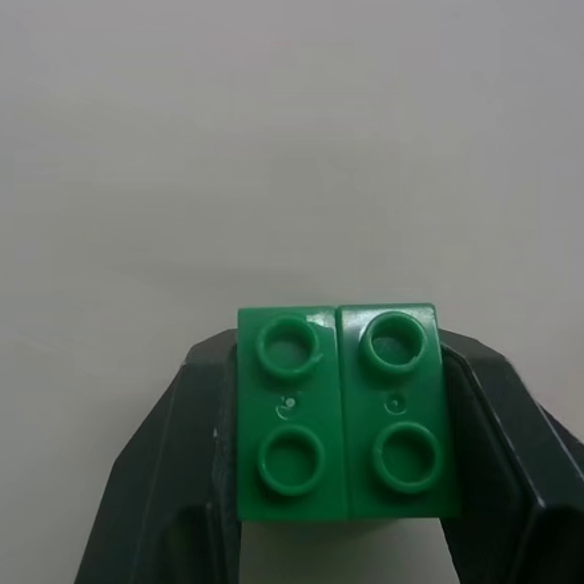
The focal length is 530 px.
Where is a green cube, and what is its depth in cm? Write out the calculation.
Position in the image: (292, 474)
Endpoints: (288, 309), (293, 521)
Span in pixels = sqrt((293 - 288)^2 + (521 - 309)^2) = 212 px
True span ≈ 3.2 cm
Distance from the camera = focal length * true span / span in pixels = 530 * 3.2 / 212 = 8.0 cm
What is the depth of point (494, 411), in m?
0.067
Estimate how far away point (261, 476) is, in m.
0.076
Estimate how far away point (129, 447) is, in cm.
6.7
